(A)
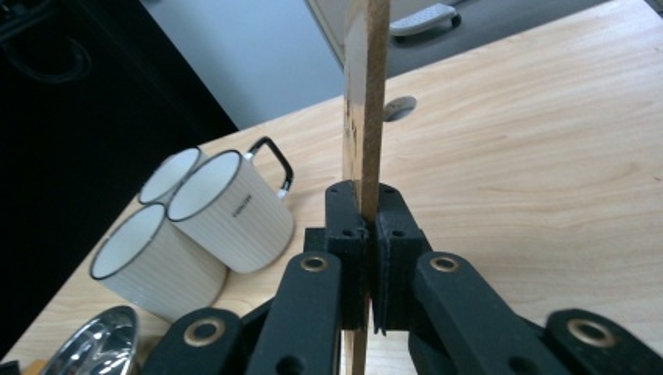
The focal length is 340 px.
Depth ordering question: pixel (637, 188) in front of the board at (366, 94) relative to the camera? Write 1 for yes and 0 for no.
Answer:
0
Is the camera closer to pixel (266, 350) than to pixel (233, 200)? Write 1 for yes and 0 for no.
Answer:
1
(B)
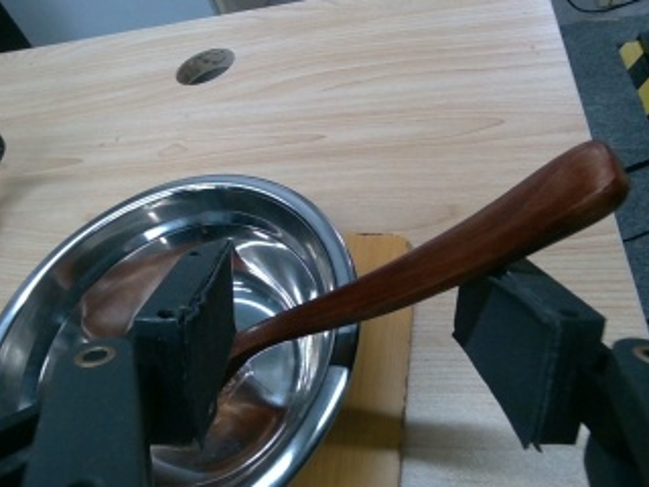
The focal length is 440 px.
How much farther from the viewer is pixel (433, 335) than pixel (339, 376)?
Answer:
approximately 5.5 centimeters
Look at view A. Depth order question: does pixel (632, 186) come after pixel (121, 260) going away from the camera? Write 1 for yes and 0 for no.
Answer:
0
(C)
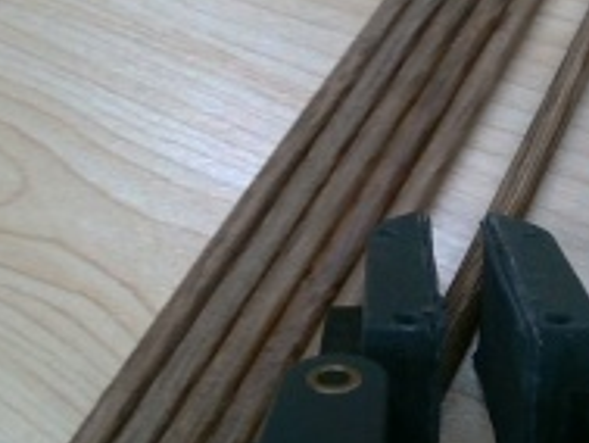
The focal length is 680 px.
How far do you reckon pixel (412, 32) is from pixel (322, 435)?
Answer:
approximately 9.3 centimeters
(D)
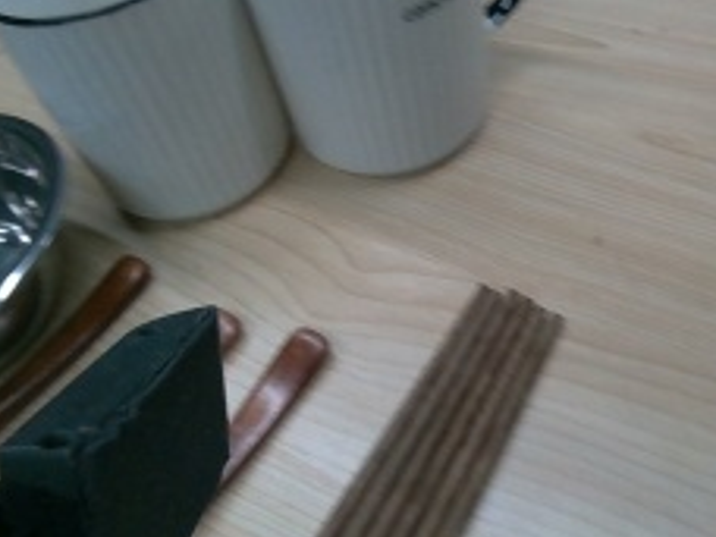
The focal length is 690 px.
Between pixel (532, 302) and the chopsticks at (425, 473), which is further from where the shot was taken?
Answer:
pixel (532, 302)
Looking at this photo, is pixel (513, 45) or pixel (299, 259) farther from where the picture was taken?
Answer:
pixel (513, 45)
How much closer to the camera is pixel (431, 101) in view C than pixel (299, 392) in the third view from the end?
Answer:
3.6 centimeters
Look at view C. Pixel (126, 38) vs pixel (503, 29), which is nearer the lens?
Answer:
pixel (503, 29)
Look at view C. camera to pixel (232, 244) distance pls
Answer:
approximately 12.6 centimeters
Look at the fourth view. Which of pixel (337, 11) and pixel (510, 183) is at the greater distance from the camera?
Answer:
pixel (510, 183)
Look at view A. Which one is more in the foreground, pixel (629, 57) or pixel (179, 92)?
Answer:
pixel (629, 57)
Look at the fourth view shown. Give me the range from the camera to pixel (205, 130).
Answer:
approximately 25.9 centimeters
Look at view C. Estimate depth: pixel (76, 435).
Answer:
approximately 12.2 centimeters
